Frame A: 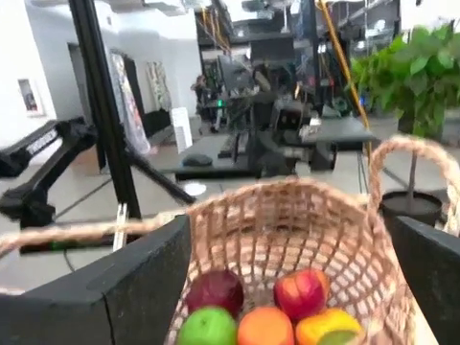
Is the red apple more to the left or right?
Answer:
right
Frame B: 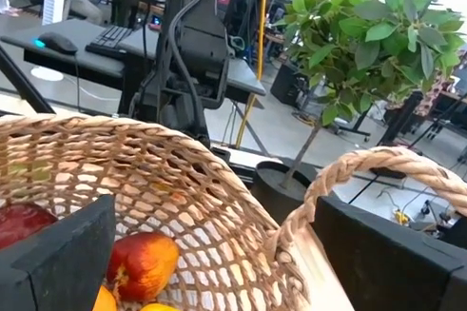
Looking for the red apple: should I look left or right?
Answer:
left
